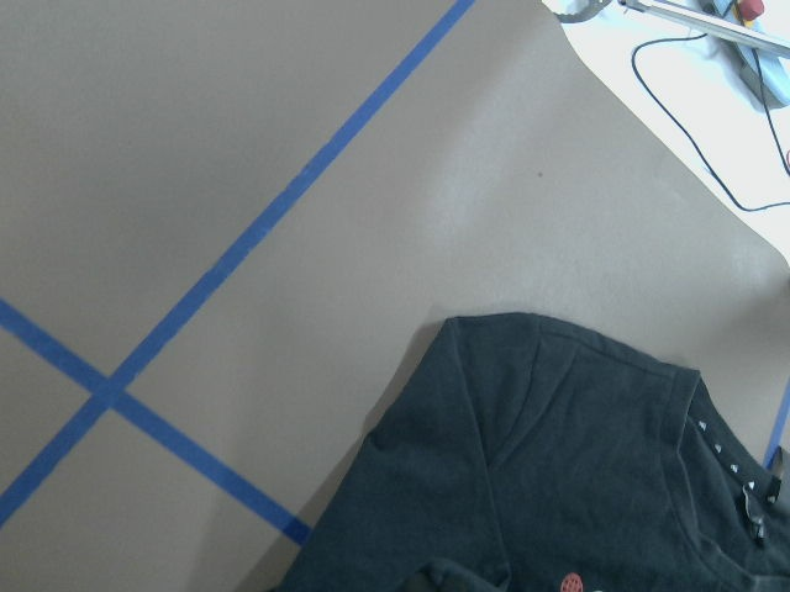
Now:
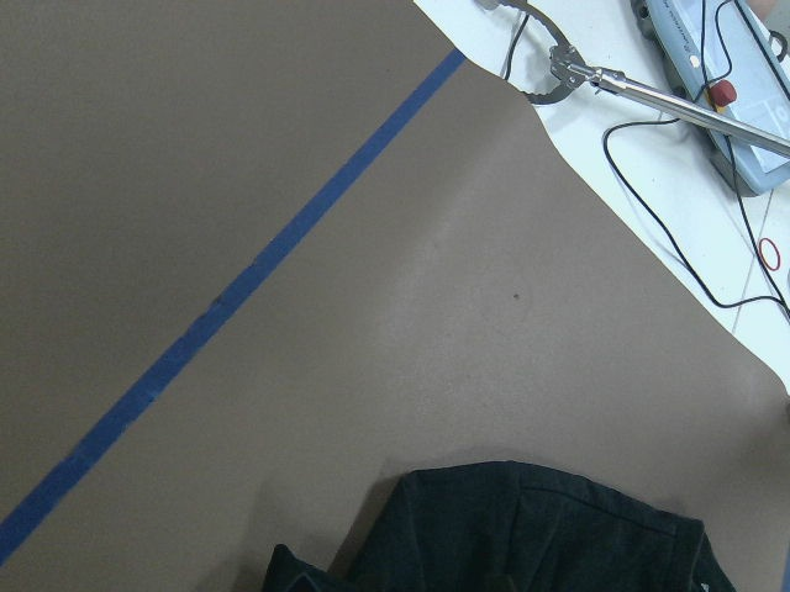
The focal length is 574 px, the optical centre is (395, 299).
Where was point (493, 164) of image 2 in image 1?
[520, 68]
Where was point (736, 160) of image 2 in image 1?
[763, 73]
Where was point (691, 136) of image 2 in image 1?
[721, 52]
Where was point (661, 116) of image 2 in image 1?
[689, 33]
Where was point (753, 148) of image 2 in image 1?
[781, 60]
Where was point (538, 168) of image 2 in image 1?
[561, 71]
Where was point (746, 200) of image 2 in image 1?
[774, 112]
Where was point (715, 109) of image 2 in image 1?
[742, 23]
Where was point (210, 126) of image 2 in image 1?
[293, 38]
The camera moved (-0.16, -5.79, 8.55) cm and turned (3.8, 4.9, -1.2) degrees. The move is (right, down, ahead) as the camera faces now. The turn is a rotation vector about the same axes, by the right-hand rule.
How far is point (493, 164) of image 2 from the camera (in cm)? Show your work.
In image 1: (520, 68)
Lens distortion: small
With the camera's turn undone = (520, 68) rotated by (-3.8, -4.9, 1.2) degrees = (471, 116)
Shift in y = 116 - 164 = -48 px
Pixels from centre = 116 - 299 = -183 px
Depth = (focal length * move down - pixels from centre * move ahead) / shift = (574 * (-5.79) - (-183) * 8.55) / (-48) = (-3323.46 - (-1564.65)) / (-48) = -1758.81 / (-48) = 36.6 cm
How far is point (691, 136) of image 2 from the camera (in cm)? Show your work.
In image 1: (721, 52)
Lens distortion: small
With the camera's turn undone = (721, 52) rotated by (-3.8, -4.9, 1.2) degrees = (656, 111)
Shift in x = 656 - 691 = -35 px
Pixels from centre = 656 - 395 = 261 px
Depth = (focal length * move right - pixels from centre * move ahead) / shift = (574 * (-0.16) - 261 * 8.55) / (-35) = (-91.84 - 2231.55) / (-35) = -2323.39 / (-35) = 66.4 cm
